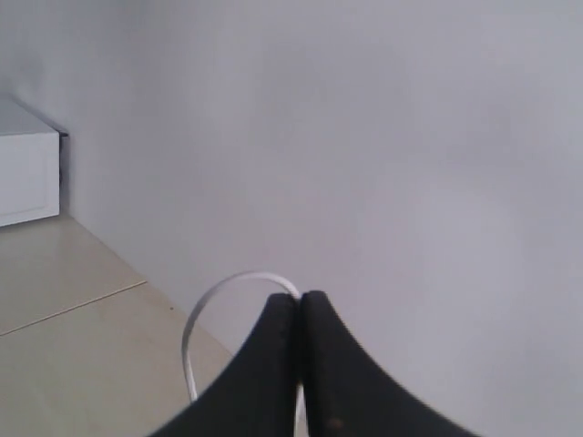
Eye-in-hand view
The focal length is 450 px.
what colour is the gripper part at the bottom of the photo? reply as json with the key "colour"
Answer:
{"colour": "black"}
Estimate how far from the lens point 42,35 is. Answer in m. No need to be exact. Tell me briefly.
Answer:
The depth is 1.14 m.
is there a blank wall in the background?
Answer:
yes, there is
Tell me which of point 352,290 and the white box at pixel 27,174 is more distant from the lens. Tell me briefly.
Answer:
Probably the white box at pixel 27,174.
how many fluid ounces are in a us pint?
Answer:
16 fluid ounces
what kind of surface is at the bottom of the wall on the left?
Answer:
a plain beige floor or tabletop
